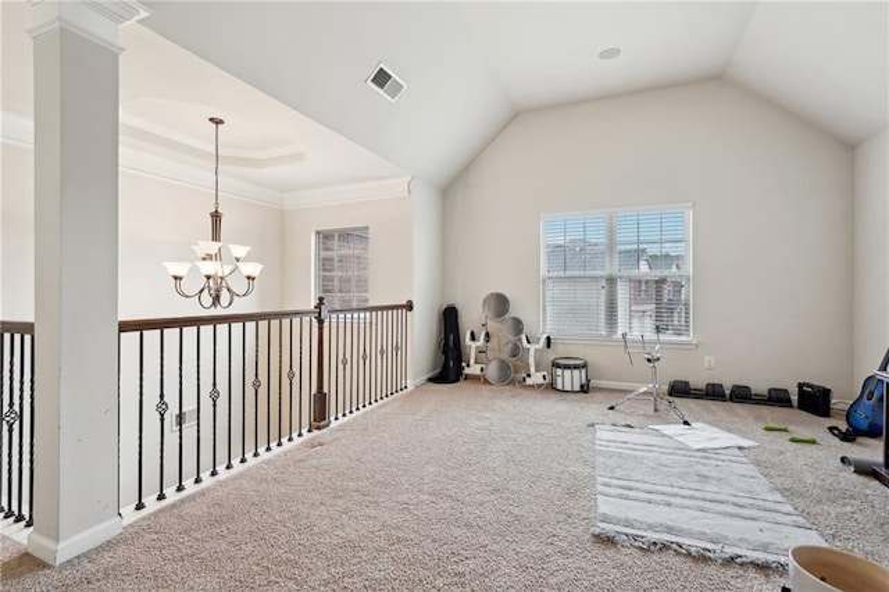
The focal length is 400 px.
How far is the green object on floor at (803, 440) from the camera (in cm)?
293.8
